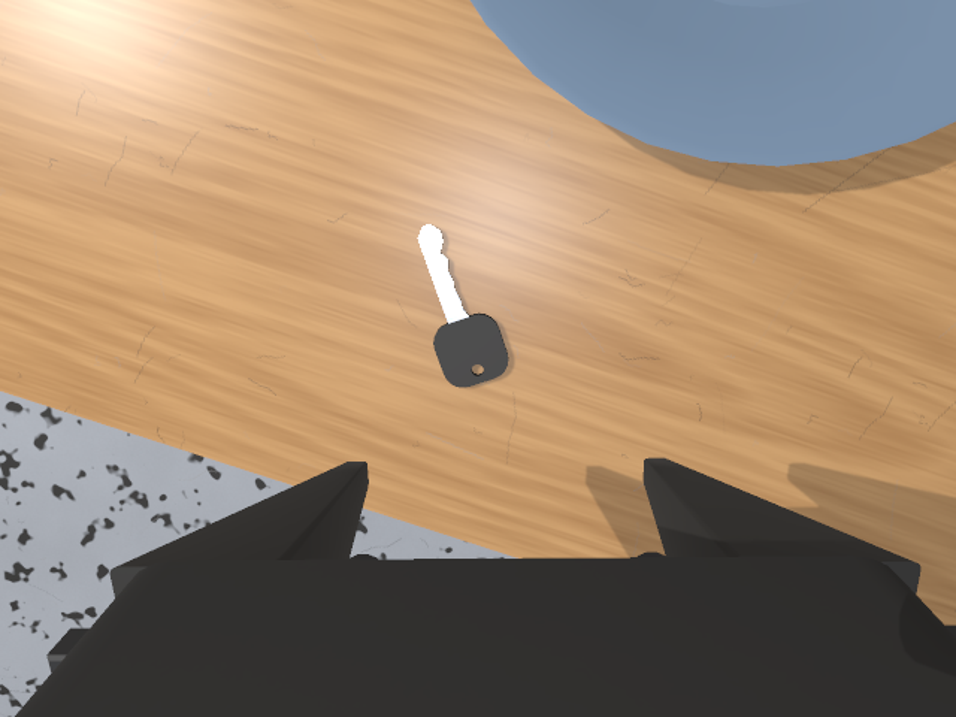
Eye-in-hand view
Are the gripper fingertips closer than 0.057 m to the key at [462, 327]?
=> nope
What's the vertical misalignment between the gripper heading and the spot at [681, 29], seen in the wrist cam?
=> 0.097 m up
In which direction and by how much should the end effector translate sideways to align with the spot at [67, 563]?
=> 0.158 m to the left
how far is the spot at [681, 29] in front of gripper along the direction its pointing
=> 0.080 m
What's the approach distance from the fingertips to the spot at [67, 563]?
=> 0.080 m
